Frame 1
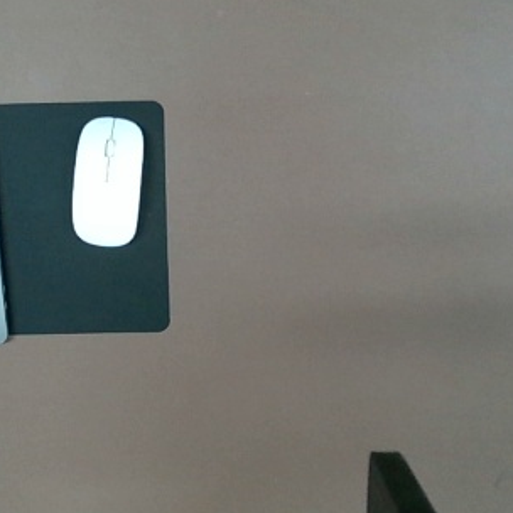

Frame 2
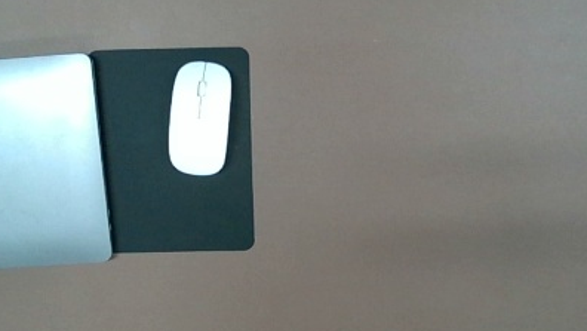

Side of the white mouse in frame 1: left.
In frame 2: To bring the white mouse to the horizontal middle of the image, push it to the right.
